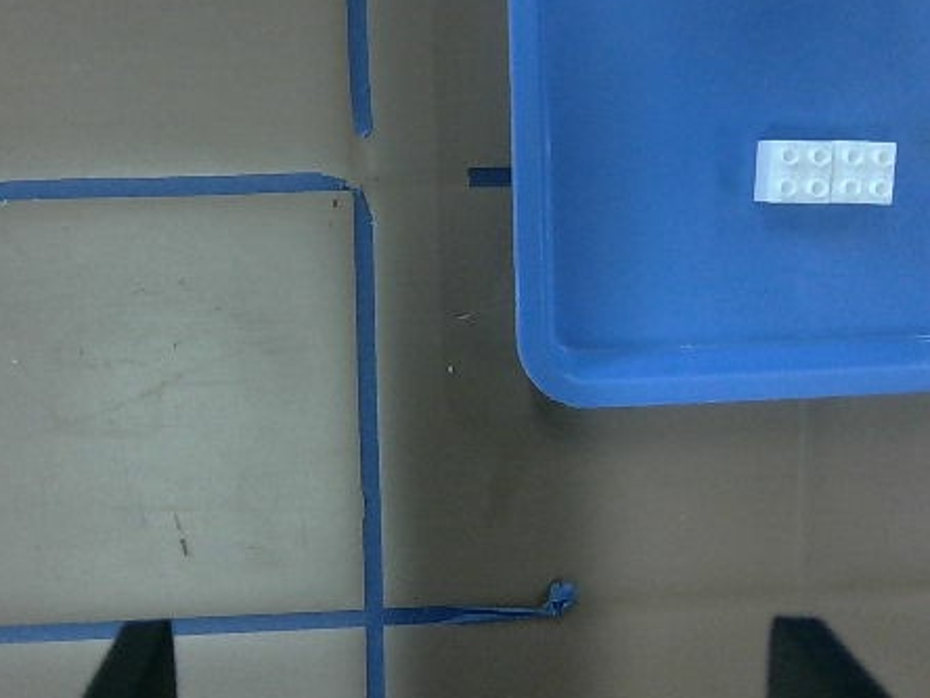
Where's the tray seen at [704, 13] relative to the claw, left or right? Right.
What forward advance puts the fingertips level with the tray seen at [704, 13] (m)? Approximately 0.367 metres.
